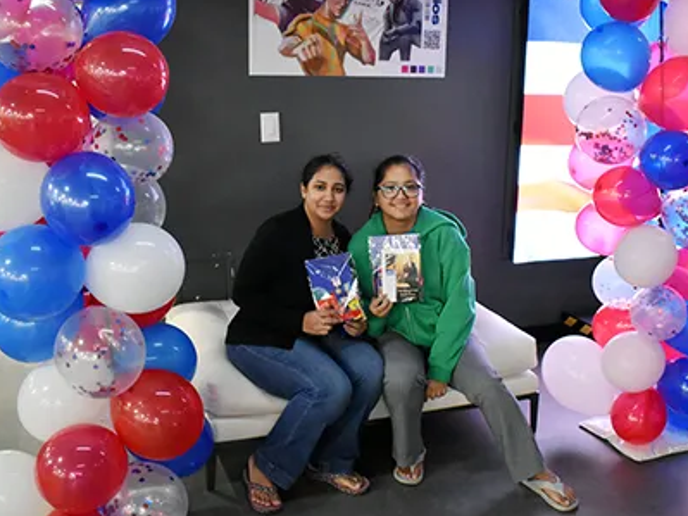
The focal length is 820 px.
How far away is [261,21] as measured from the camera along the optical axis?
3340mm

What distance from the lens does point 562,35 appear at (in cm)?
376

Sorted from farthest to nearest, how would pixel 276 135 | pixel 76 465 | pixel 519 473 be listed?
pixel 276 135, pixel 519 473, pixel 76 465

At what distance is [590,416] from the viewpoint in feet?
10.9

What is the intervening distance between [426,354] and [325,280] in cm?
51

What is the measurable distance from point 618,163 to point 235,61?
62.3 inches

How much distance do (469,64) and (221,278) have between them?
58.4 inches

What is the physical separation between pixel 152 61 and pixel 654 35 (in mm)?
2498

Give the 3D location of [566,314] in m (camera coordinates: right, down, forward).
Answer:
(1.12, 0.29, 4.13)

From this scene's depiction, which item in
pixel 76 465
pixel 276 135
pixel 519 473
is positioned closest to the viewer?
pixel 76 465

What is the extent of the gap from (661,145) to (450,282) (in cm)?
83

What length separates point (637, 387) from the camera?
9.39ft

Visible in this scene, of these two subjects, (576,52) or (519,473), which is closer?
(519,473)

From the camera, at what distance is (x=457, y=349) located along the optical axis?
2815 millimetres

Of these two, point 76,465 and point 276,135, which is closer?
point 76,465

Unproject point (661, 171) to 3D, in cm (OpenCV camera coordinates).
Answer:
(105, -29, 268)

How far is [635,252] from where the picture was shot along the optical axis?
8.90 ft

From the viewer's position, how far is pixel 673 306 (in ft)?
9.22

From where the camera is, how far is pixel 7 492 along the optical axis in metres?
2.26

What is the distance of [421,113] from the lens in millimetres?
3712

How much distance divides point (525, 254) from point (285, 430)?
5.81 feet

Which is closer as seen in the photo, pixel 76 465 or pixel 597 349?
pixel 76 465

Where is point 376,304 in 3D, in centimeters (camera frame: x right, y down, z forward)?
(11, 16, 280)
